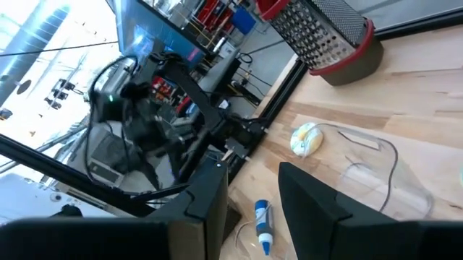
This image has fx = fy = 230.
The blue food-colour bottle: lateral and vertical shift needed to align the TCP, in meters? Right by 0.056 meters / down by 0.296 meters.
Forward gap along the tool axis between gripper tips and the blue food-colour bottle, in meters? 0.298 meters.
